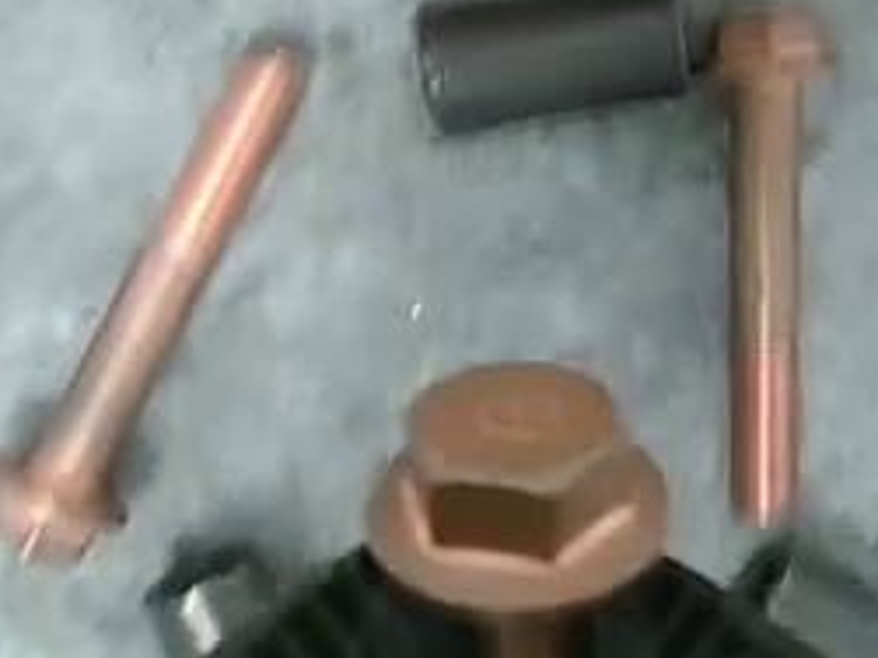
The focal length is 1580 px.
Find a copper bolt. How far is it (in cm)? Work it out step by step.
Position in the image: (57, 498)
Edge pixels: (17, 552), (300, 97)
Span in pixels = √((300 - 17)² + (552 - 97)²) = 536 px
Actual span ≈ 6.9 cm
Depth = focal length × actual span / span in pixels = 1580 × 6.9 / 536 = 20.3 cm
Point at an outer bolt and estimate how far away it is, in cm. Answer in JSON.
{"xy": [522, 505], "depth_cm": 11.2}
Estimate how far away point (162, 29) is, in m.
0.188
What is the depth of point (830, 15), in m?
0.197
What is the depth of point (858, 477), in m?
0.220
